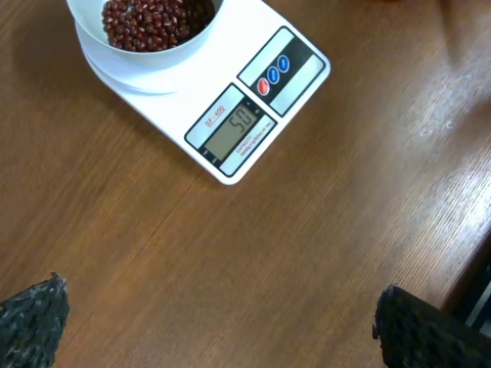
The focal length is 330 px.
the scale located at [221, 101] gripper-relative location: Left by 1 cm, up by 1 cm, forward by 23 cm.
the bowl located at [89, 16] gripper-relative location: Left by 11 cm, up by 8 cm, forward by 22 cm.
